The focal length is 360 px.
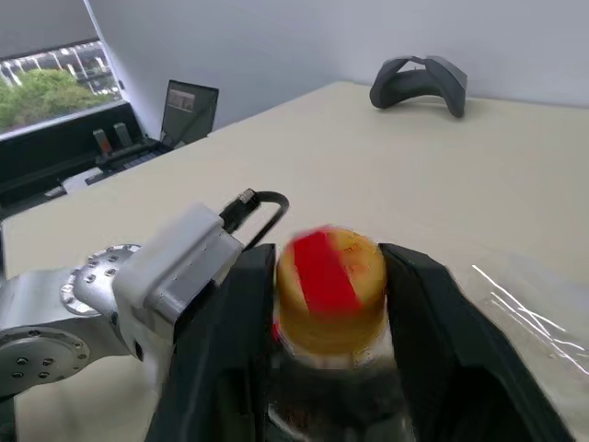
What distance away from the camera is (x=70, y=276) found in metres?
0.217

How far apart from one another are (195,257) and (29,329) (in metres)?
0.118

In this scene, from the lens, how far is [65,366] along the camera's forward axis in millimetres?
209

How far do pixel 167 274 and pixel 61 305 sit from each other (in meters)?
0.107

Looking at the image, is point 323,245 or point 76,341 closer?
point 323,245

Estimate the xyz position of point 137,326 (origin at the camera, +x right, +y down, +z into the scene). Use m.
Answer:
(-0.066, 0.046, 0.156)

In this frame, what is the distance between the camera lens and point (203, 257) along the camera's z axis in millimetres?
143

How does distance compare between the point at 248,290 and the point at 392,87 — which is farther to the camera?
the point at 392,87

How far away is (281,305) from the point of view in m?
0.091

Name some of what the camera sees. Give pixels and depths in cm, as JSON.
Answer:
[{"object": "yellow cap", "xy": [329, 276], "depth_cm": 8.7}]

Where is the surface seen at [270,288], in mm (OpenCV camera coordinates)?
(-4, 15, 81)

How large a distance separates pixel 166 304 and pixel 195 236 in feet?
0.091

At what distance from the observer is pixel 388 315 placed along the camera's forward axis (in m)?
0.092

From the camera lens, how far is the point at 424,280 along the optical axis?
7.5cm

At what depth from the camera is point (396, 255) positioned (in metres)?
0.089

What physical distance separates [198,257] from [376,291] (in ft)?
0.264

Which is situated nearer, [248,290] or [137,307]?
[248,290]

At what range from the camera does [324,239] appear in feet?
0.312
